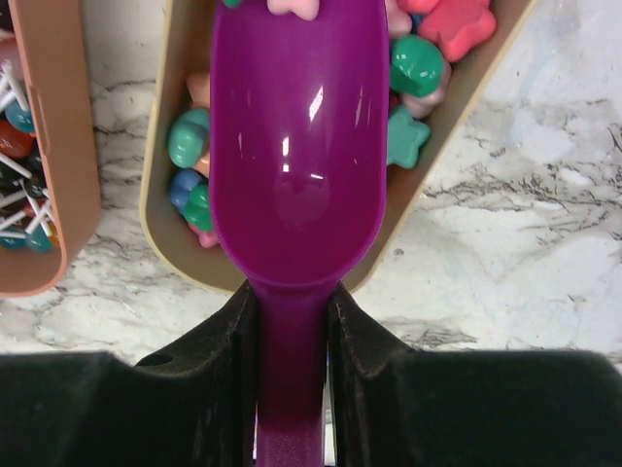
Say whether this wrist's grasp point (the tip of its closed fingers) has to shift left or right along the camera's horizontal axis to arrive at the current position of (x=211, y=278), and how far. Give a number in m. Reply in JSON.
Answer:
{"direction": "left", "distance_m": 0.042}

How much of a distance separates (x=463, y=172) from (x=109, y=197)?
182 mm

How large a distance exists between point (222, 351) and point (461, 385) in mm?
59

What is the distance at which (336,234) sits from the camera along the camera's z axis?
0.129 m

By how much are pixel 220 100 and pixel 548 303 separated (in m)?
0.233

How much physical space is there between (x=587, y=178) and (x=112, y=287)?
0.275 metres

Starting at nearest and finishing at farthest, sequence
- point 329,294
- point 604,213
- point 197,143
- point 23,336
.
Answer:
point 329,294
point 197,143
point 604,213
point 23,336

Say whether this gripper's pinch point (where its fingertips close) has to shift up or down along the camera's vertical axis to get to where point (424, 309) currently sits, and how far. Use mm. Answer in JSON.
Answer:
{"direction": "down", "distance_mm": 28}

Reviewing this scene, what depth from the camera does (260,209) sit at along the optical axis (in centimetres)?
13.2

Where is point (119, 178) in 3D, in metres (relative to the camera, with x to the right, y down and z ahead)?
(-0.099, -0.029, 0.191)

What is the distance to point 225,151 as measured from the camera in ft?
0.411

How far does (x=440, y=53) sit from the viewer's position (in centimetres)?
12.8

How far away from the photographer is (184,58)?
13.5 cm

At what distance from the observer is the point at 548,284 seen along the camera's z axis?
23.2 centimetres

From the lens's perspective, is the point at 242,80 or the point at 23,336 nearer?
the point at 242,80

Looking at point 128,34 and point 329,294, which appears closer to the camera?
point 329,294

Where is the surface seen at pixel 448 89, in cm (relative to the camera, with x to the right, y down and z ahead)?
(4.9, -5.4, 13.9)

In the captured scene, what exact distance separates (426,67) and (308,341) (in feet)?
0.326

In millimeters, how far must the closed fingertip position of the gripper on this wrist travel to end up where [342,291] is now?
27

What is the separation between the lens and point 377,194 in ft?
0.410

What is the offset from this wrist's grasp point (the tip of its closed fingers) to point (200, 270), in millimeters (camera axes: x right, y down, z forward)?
(-47, -3, 27)

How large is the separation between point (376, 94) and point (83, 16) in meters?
0.122

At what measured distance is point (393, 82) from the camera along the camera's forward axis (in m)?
0.135

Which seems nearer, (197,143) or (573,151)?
(197,143)

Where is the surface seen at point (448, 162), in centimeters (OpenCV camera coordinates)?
(6.6, -3.6, 18.5)

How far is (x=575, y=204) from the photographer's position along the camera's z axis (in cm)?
19.9

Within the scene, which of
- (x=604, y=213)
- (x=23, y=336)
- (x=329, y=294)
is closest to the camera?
(x=329, y=294)
